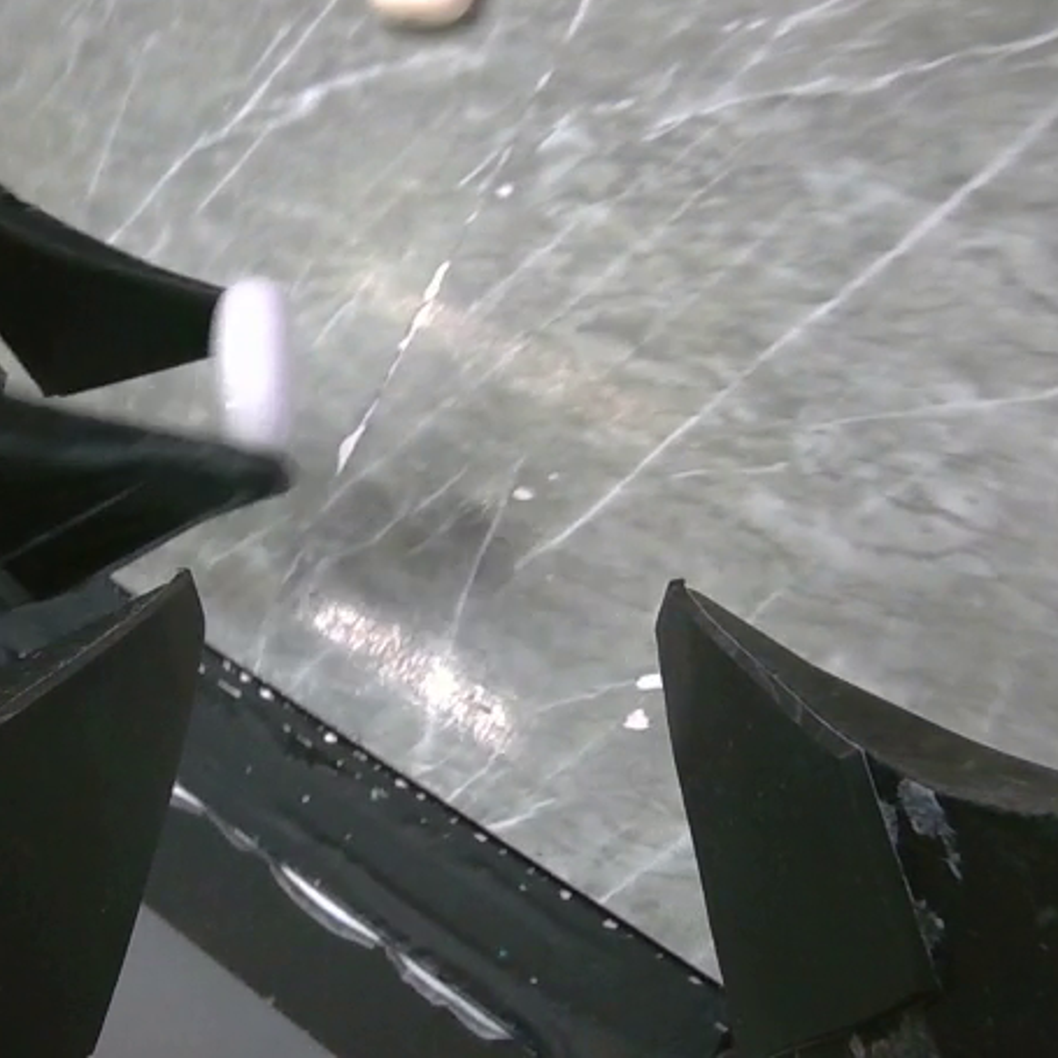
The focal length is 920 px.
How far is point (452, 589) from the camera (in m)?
0.405
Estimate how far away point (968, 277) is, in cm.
35.9
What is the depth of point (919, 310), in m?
0.363
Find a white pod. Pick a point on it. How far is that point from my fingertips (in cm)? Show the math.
Where the fingertips would meet: at (423, 608), depth ≈ 14.9 cm
White pod: at (249, 326), depth ≈ 25.1 cm
Forward = object depth - fingertip depth = 25.1 - 14.9 = 10.2 cm
Right of the fingertips ≈ -5.1 cm
Down from the fingertips ≈ -6.5 cm
Total distance = sqrt(forward^2 + right^2 + down^2) = sqrt(10.2^2 + (-5.1)^2 + (-6.5)^2) = 13.1 cm
